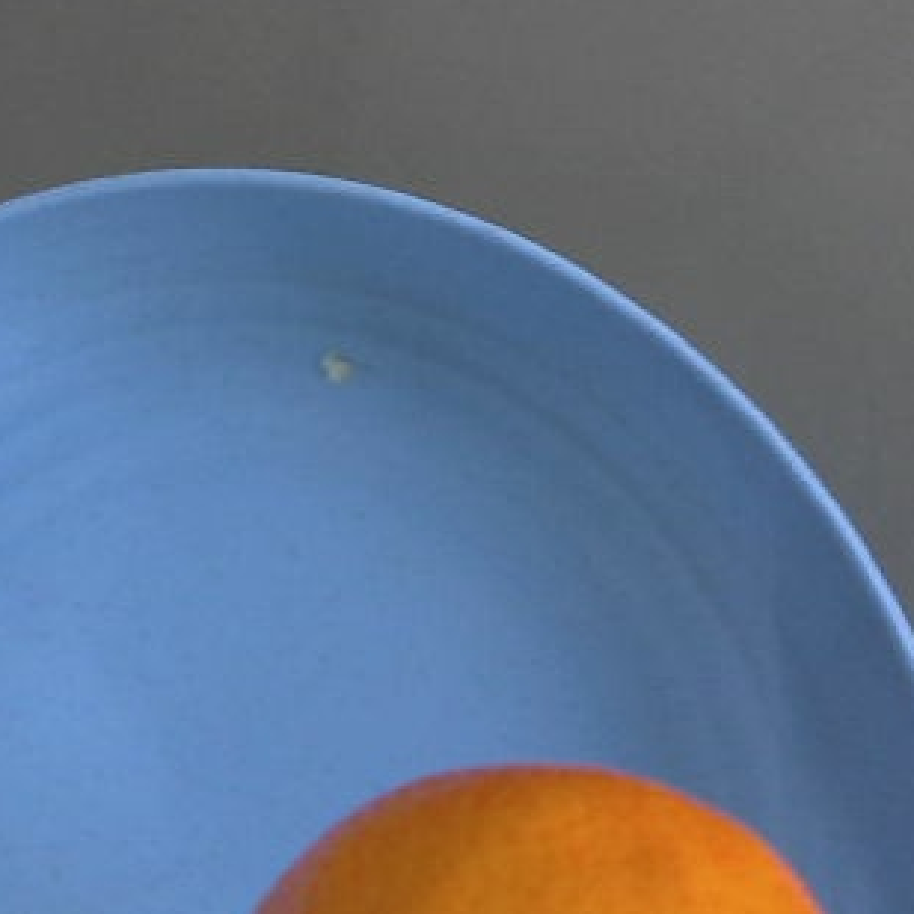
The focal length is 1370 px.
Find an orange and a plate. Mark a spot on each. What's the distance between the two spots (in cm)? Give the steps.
Orange: pixel (547, 879), depth: about 13.2 cm
Plate: pixel (57, 571), depth: about 23.9 cm
Difference in the image plane: about 7.5 cm
Depth difference = 23.9 - 13.2 = 10.7 cm
Total distance = sqrt(difference in the image plane^2 + depth difference^2) = sqrt(7.5^2 + 10.7^2) = 13.1 cm
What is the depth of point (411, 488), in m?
0.23
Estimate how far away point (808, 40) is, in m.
0.24
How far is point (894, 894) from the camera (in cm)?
19.8
